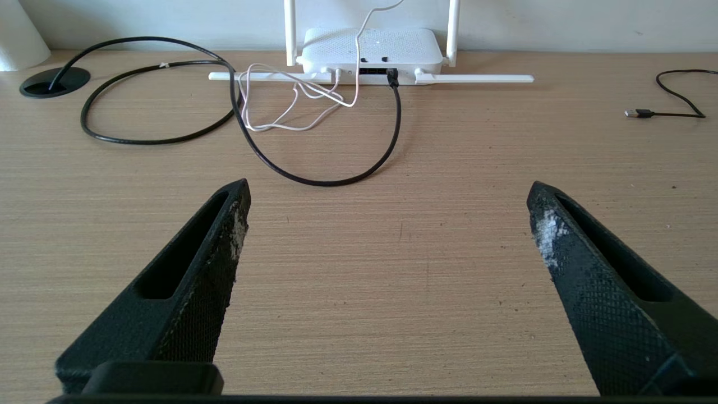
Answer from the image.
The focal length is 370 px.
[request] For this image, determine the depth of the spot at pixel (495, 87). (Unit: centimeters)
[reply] About 52.9 centimeters.
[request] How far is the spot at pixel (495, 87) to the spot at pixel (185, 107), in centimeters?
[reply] About 43.6 centimeters.
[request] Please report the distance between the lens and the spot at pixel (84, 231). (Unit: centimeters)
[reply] About 35.3 centimeters.
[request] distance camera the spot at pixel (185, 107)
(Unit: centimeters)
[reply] About 49.2 centimeters.
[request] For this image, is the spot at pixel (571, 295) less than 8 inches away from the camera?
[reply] Yep.
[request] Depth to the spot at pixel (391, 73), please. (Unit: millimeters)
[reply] About 516 millimeters.
